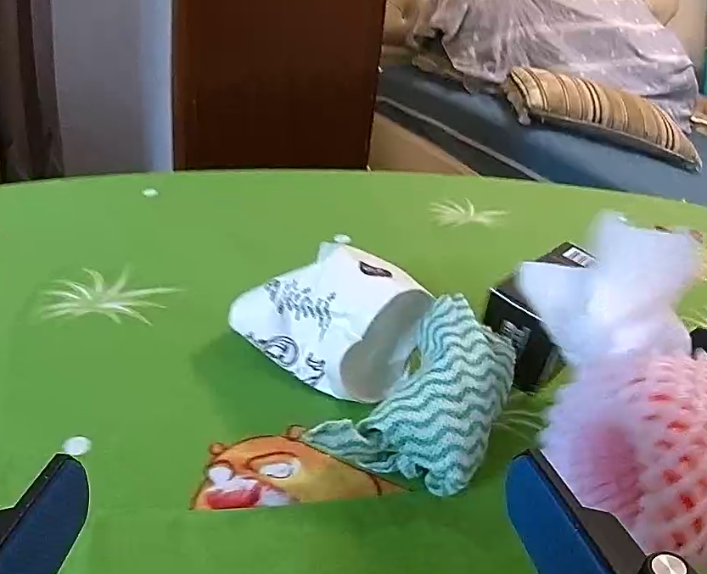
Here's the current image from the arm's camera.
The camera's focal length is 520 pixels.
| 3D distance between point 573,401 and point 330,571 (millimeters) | 93 |
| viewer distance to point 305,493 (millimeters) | 172 |
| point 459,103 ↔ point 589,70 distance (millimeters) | 551 |
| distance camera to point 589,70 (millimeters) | 1544 |
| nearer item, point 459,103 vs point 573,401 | point 573,401 |
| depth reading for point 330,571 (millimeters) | 148 |
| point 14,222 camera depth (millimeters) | 311 |
